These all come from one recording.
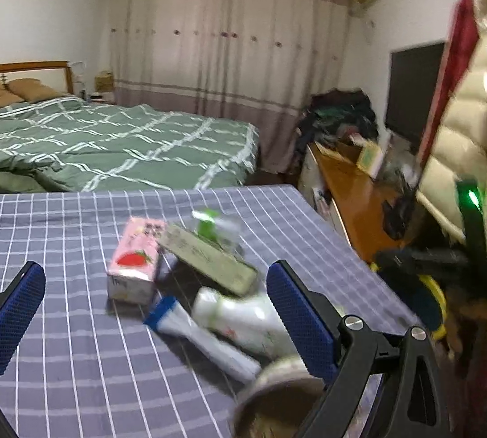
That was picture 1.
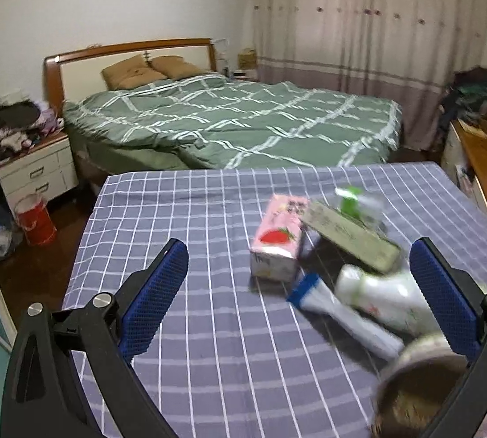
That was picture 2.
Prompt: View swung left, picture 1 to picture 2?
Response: yes

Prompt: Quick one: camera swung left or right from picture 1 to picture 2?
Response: left

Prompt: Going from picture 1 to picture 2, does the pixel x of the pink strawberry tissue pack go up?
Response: yes

